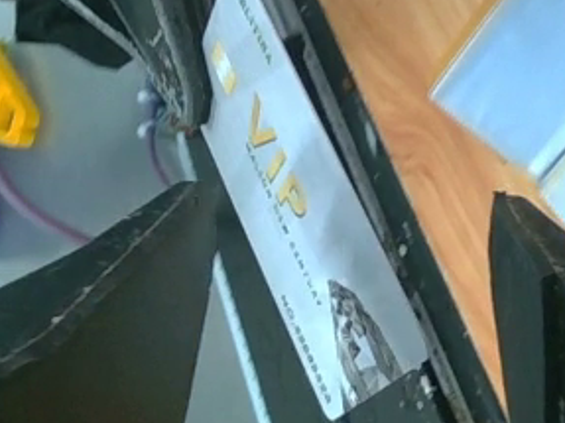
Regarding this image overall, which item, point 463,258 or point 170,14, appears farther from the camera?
point 463,258

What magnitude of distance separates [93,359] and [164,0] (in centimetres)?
11.1

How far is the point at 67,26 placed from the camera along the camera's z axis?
492mm

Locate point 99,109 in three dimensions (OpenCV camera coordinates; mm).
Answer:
(-148, -86, 713)

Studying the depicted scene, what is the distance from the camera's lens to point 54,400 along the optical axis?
0.086 metres

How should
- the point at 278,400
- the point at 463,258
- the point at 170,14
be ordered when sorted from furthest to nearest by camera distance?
the point at 278,400 > the point at 463,258 > the point at 170,14

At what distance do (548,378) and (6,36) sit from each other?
431 mm

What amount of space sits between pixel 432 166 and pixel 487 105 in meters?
0.071

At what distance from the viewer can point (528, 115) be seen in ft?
1.149

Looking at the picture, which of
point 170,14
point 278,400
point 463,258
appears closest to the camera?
point 170,14

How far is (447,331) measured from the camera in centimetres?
41.6

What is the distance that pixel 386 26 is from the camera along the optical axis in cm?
45.2

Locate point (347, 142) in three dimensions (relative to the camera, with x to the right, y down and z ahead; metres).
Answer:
(0.038, -0.040, 0.482)

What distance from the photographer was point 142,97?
25.60 inches

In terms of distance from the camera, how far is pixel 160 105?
2.083 feet

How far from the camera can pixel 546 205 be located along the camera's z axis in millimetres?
363

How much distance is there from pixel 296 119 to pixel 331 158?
1.1 cm

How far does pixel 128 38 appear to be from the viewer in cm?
21.5

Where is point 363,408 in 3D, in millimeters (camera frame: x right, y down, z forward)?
(43, 100, 448)

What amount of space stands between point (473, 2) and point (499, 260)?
0.295m

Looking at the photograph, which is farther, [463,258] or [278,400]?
[278,400]

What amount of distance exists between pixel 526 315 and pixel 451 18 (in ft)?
1.069
